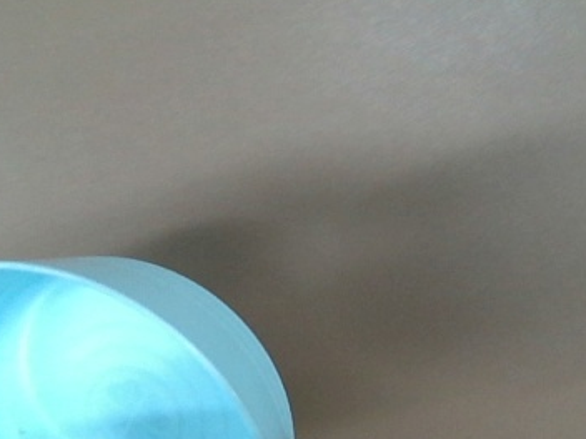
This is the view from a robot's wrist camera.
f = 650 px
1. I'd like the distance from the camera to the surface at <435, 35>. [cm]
28.0 cm
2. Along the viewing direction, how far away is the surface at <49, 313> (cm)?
19.6 cm
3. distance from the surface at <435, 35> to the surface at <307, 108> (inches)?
2.5 in
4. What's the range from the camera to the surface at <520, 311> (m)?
0.296 m
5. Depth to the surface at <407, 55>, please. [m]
0.283 m
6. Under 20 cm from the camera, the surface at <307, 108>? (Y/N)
N
